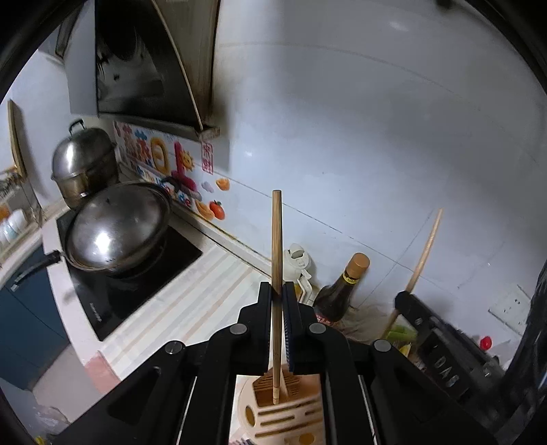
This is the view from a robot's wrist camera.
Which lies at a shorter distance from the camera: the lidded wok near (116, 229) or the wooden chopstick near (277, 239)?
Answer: The wooden chopstick.
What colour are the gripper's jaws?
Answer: Black
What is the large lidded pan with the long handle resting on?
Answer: The cooktop
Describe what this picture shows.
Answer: A robot gripper holds a thin wooden stick above a beige holder on a kitchen counter, with lidded cookware on the left and a dark bottle near the tiled wall.
